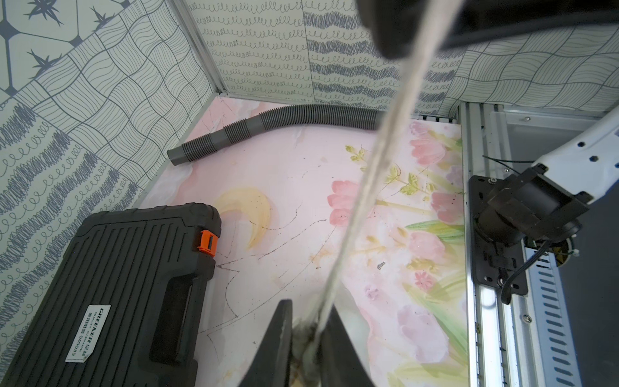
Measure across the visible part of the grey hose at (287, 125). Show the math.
Physical size ≈ 48.8 cm
Edges: (182, 144), (376, 110)
Apparent size = √((376 − 182)² + (144 − 110)²) = 197 px
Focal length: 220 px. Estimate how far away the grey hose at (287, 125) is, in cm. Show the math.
Distance from the camera = focal length × physical size ÷ apparent size = 220 × 48.8 ÷ 197 = 54.5 cm
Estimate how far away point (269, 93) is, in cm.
72.3
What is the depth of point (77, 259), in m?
0.396
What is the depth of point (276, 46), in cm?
58.4
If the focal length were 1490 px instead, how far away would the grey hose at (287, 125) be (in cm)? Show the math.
Distance from the camera = focal length × physical size ÷ apparent size = 1490 × 48.8 ÷ 197 = 369.1 cm
